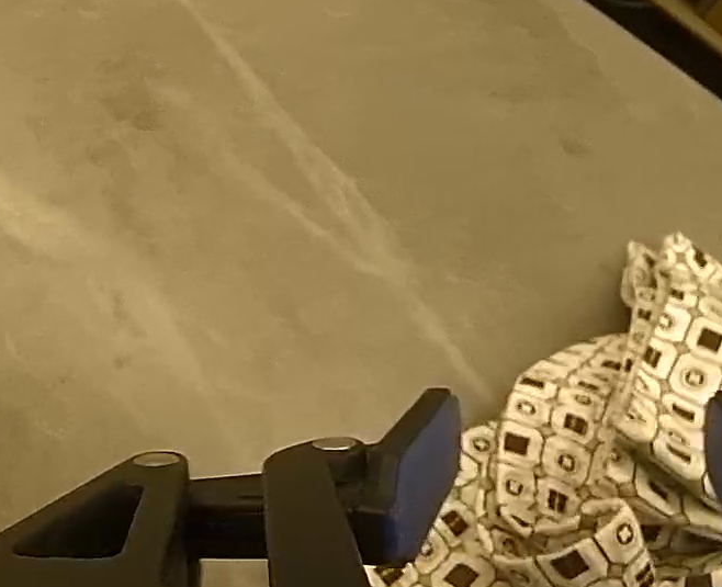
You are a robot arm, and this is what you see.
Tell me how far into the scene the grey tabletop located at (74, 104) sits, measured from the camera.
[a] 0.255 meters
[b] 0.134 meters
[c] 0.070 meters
[a]
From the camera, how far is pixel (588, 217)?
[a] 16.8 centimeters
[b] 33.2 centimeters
[b]
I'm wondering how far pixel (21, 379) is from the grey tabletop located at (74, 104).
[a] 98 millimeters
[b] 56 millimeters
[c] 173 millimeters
[a]
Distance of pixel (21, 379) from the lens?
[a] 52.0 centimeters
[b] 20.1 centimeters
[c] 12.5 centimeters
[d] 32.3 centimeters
[b]
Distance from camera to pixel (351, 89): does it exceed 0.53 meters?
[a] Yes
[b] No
[b]
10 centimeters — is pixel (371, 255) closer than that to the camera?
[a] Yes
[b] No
[b]
